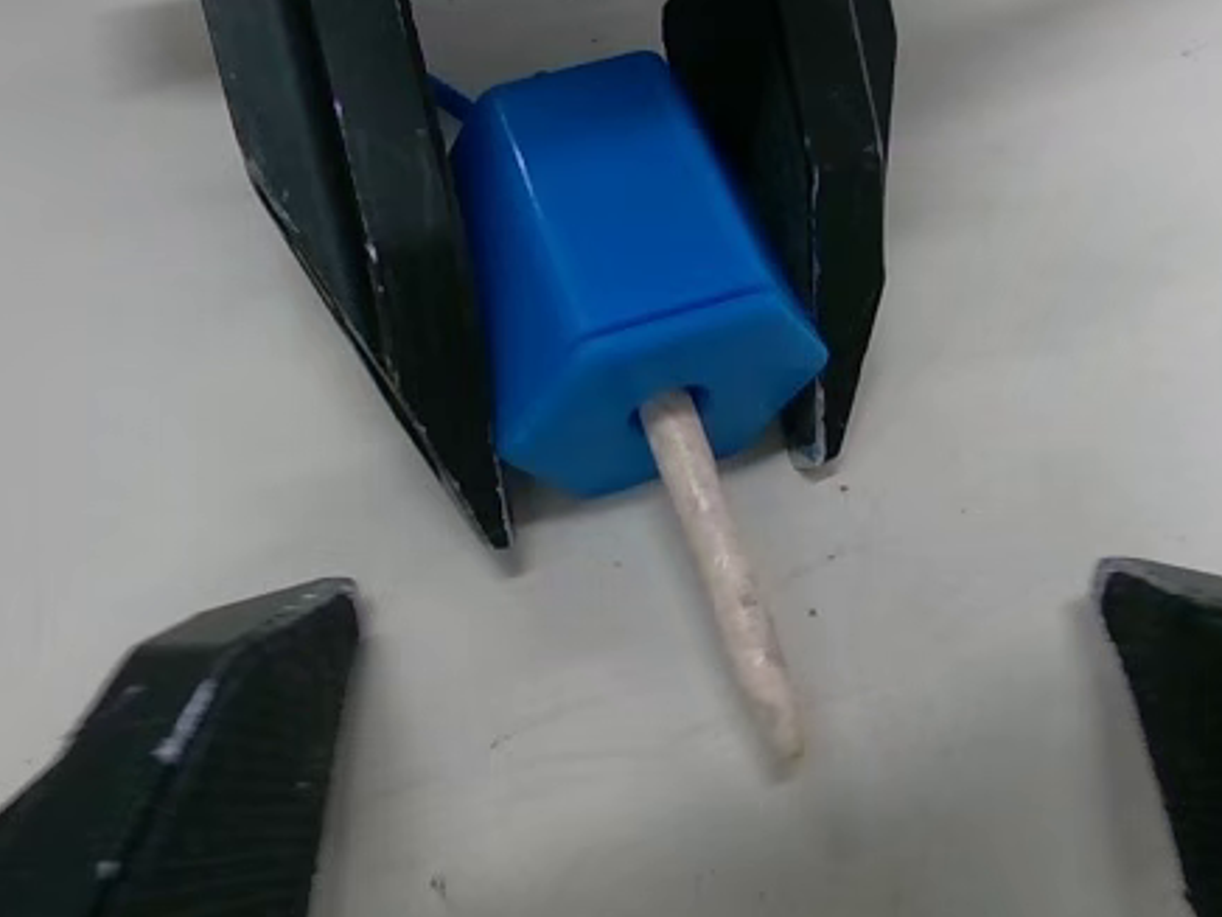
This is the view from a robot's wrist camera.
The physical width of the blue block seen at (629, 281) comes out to 25 millimetres.
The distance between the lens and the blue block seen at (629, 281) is 91 millimetres.
